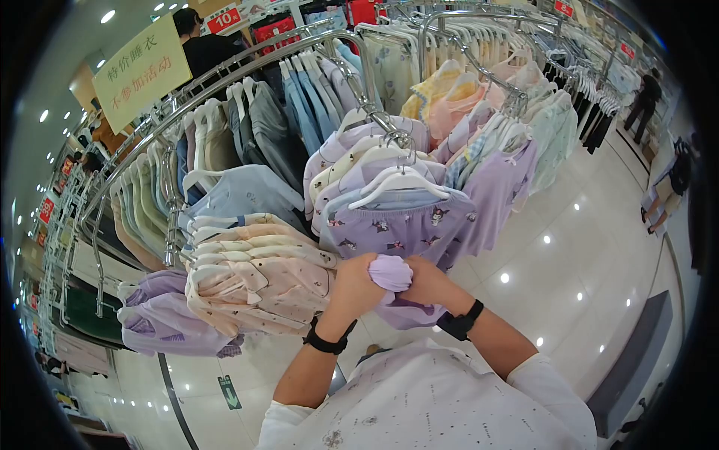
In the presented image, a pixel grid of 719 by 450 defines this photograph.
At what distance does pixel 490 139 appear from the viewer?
0.520 meters

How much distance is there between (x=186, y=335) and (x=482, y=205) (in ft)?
4.046

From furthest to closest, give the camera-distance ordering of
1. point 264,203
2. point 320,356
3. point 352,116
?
point 264,203, point 352,116, point 320,356

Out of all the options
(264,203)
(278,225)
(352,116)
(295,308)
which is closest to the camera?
(352,116)

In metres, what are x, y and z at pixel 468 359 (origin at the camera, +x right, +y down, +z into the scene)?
(0.248, 0.315, 0.389)

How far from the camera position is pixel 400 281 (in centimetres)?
36.7

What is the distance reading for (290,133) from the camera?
861 millimetres

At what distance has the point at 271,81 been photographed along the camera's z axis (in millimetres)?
1459

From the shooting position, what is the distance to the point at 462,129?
22.98 inches

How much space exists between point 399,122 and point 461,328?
52.0 cm

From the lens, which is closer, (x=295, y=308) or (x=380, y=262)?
(x=380, y=262)

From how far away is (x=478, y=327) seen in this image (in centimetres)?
32.3

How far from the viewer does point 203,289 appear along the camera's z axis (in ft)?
1.655

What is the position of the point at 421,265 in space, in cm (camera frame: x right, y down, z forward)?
(12.4, 9.4, 41.5)

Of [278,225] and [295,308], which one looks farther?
[295,308]

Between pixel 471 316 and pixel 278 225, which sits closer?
pixel 471 316

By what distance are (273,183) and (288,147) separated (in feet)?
0.894

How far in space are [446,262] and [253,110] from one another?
850 millimetres

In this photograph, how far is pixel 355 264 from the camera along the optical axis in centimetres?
35.1

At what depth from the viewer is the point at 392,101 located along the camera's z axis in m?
0.884

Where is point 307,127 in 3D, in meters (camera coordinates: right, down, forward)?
(-0.143, -0.261, 0.640)

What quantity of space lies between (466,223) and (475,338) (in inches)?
13.13

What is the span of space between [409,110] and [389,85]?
0.255 m
